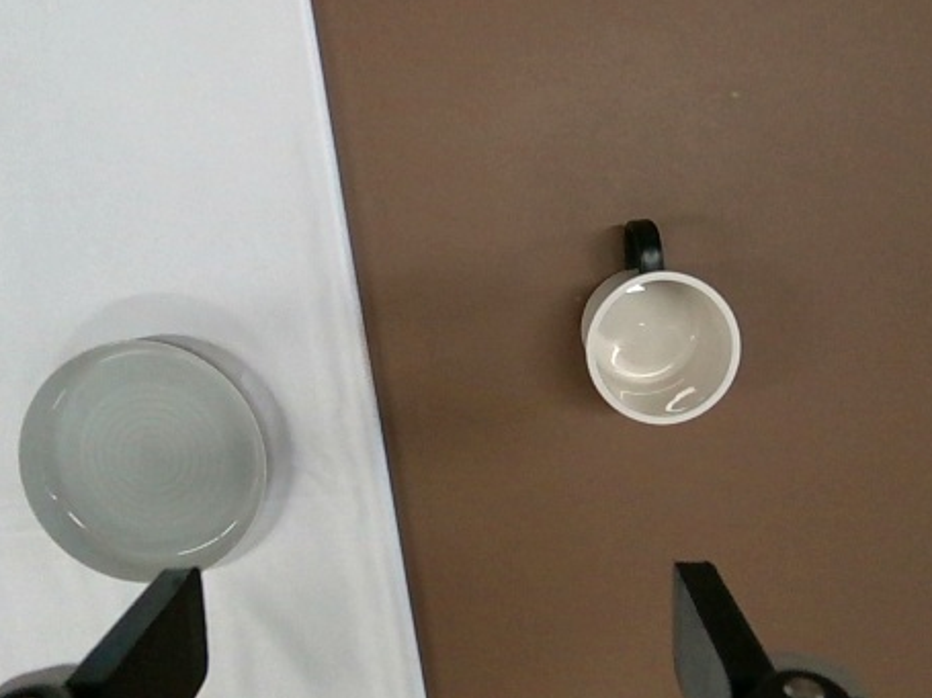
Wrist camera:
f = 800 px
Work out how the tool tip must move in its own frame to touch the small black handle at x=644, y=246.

Right 11.2 centimeters / up 4.7 centimeters / forward 35.6 centimeters

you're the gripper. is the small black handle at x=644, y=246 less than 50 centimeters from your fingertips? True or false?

True

